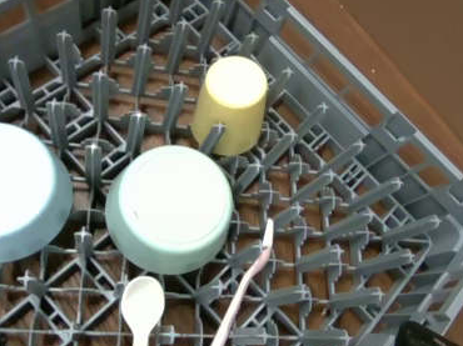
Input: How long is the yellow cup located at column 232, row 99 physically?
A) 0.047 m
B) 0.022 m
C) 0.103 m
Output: C
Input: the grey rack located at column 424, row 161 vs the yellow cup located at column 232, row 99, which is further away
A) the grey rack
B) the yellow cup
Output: A
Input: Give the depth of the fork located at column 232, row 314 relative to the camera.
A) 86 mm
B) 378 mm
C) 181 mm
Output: B
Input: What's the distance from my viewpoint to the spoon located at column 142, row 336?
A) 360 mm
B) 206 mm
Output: A
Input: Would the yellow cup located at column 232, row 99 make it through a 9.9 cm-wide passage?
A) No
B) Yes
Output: B
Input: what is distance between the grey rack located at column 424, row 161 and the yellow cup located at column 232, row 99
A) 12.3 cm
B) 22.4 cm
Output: B
